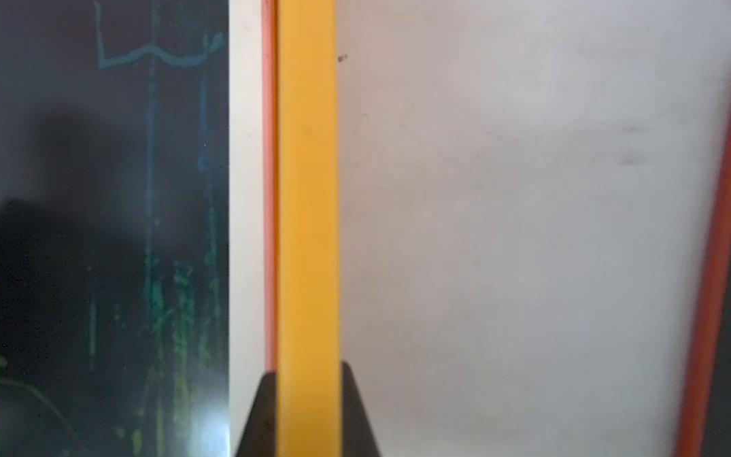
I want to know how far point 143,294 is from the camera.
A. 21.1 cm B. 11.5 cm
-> B.
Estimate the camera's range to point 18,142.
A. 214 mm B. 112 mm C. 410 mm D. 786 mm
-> B.
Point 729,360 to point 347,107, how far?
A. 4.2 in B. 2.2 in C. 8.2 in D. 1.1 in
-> A.
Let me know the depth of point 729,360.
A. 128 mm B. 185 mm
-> A.
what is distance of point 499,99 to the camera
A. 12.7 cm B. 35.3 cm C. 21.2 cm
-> A.
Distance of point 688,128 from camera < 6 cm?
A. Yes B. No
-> B.
